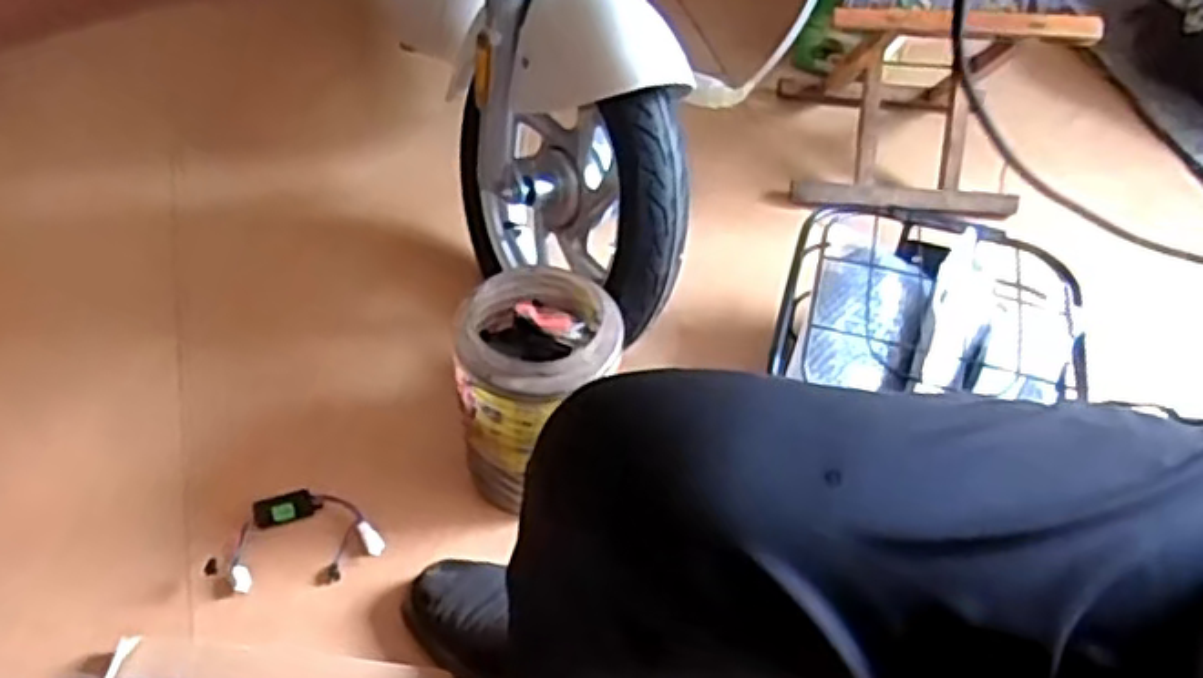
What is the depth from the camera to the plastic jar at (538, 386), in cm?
100.3
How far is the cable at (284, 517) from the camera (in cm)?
100.5
